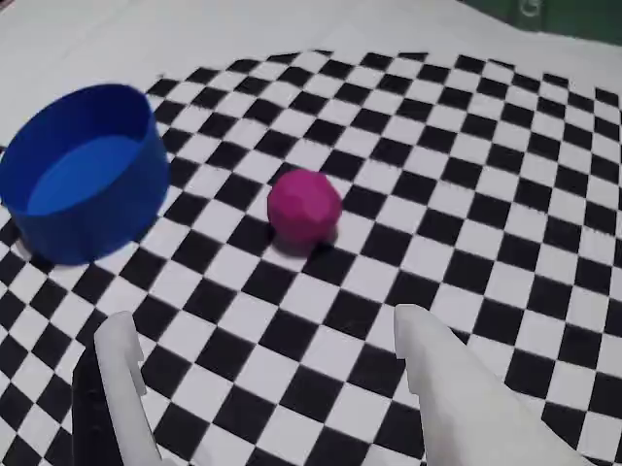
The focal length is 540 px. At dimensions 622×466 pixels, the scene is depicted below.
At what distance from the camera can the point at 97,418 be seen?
79 mm

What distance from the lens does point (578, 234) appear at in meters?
0.250

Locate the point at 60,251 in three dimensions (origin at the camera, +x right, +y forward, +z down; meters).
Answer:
(-0.145, 0.230, 0.012)

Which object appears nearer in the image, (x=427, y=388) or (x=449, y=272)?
(x=427, y=388)

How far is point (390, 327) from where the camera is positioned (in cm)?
22.1

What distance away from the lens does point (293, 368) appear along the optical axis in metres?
0.209

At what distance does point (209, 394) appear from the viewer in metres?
0.201

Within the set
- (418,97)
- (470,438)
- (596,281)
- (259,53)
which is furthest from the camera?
(259,53)

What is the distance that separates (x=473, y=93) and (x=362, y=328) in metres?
0.177

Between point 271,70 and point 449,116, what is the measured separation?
120 millimetres

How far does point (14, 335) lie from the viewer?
0.696 feet

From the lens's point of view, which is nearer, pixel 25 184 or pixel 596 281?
pixel 596 281

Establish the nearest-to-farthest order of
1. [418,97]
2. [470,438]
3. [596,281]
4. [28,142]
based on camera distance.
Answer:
[470,438] → [596,281] → [28,142] → [418,97]

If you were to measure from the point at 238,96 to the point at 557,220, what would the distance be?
7.92 inches

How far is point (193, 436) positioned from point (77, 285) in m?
0.101

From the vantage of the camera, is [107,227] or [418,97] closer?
[107,227]

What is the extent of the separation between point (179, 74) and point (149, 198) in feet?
0.417

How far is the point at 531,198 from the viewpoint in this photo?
26.6 cm

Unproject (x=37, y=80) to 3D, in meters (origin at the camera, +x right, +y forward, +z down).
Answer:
(-0.261, 0.354, -0.125)

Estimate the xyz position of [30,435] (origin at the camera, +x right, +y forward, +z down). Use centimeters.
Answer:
(-14.5, 18.0, 9.4)

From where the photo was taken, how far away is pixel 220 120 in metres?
0.304

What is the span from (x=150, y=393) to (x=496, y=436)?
17.3cm

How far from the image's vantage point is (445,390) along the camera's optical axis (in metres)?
0.082
